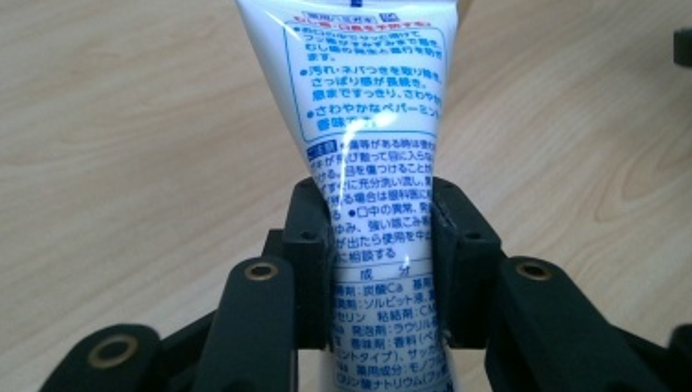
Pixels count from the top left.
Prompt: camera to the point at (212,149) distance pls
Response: 24.4cm

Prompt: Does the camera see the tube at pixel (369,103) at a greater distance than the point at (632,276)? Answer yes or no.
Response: no

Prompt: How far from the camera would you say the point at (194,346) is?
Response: 6.8cm

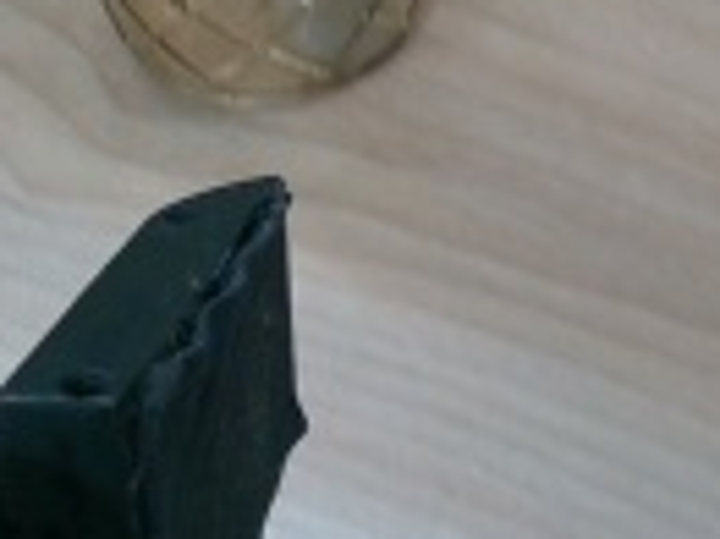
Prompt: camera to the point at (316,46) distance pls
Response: 23.8cm

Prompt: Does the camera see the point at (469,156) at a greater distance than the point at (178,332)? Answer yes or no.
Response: yes

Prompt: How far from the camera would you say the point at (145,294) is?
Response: 8.4cm

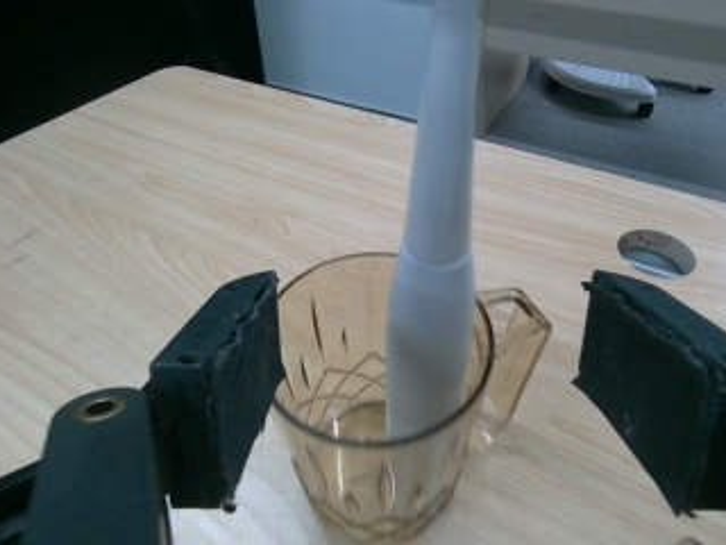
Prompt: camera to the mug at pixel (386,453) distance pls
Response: 13.3cm

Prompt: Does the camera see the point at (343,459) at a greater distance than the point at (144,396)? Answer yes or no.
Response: yes

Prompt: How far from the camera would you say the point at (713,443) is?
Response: 6.6cm

